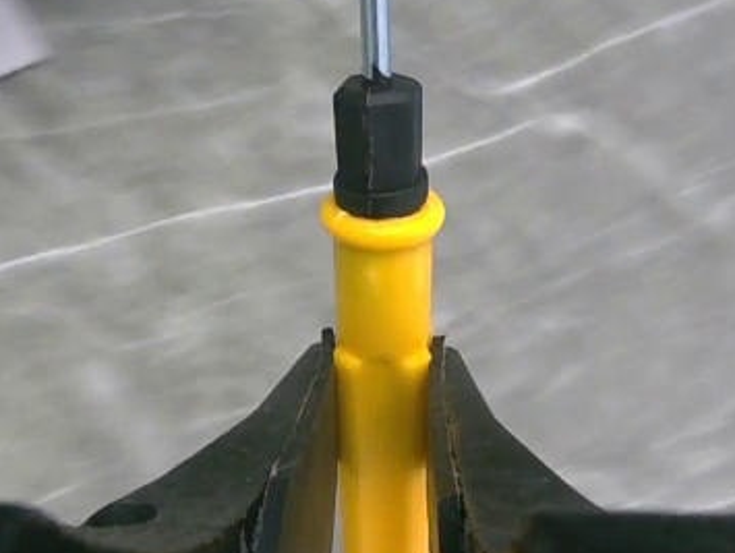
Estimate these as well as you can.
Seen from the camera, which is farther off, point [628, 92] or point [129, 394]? Point [628, 92]
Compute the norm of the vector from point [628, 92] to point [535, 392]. Around 18.0 centimetres
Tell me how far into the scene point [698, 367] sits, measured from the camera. Around 46.0 centimetres
